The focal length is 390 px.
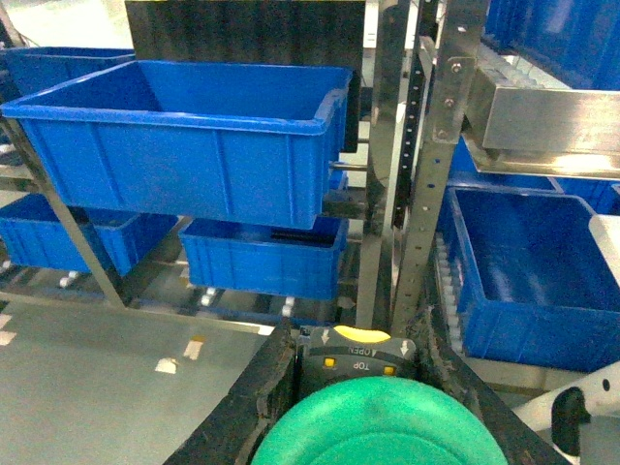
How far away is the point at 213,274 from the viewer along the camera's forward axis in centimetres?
105.4

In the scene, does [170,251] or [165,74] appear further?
[170,251]

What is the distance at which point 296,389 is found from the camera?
83mm

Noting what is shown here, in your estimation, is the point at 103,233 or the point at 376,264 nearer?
the point at 376,264

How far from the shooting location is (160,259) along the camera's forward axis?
1.21 m

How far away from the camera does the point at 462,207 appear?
3.564ft

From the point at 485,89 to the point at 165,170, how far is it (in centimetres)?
44.7

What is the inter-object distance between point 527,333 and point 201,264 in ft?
2.56

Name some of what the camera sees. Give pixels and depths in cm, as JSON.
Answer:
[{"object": "green button", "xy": [382, 425], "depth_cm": 6.5}]

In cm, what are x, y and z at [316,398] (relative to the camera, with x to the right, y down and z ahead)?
(0.0, 2.8, 6.9)

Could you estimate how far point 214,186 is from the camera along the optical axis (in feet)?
1.86

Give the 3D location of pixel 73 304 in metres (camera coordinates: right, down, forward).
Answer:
(-0.672, 0.177, 1.059)

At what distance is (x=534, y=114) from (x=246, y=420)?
482 millimetres

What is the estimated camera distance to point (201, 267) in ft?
3.43

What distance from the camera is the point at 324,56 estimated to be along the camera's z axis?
0.77 metres

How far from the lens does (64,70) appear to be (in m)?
1.05

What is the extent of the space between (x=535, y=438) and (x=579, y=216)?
113.4 centimetres

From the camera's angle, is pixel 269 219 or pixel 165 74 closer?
pixel 269 219
